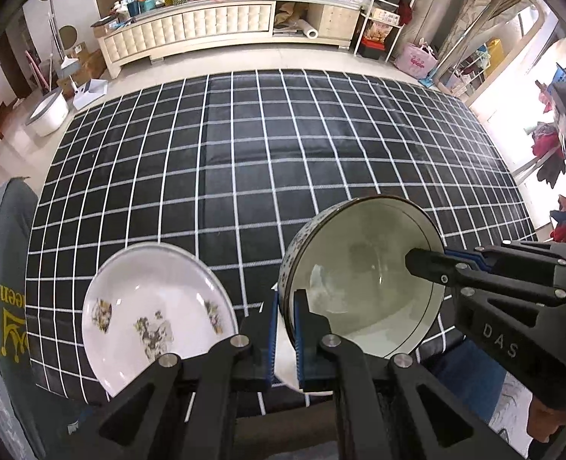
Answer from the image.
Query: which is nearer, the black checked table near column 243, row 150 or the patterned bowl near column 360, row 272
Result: the patterned bowl
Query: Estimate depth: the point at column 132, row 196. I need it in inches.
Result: 10.8 inches
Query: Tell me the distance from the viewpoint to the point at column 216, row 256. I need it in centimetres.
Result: 26.0 centimetres
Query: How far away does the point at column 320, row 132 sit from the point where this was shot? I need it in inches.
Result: 13.7 inches
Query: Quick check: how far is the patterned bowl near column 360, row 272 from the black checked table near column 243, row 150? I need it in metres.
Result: 0.245 metres
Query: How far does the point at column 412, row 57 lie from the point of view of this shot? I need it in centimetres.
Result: 117.0 centimetres
